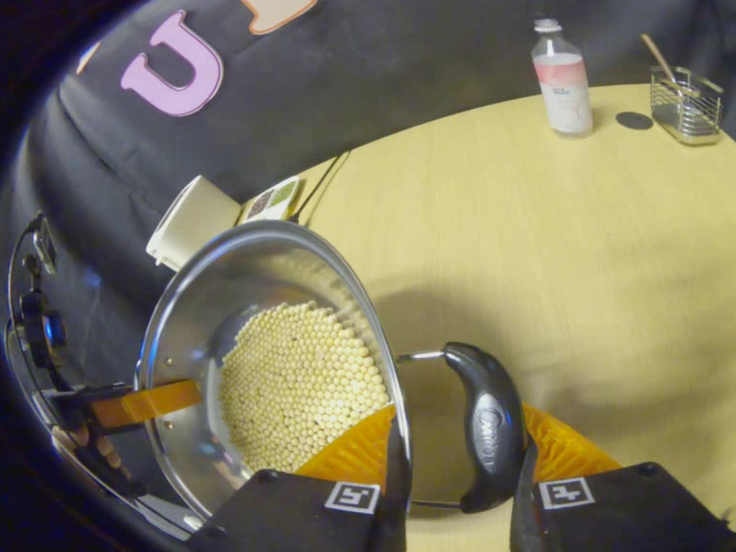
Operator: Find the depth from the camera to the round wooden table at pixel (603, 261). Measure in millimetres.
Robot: about 207 millimeters
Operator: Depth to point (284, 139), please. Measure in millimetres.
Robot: about 559 millimeters
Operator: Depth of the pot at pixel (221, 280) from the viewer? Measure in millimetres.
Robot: about 232 millimeters
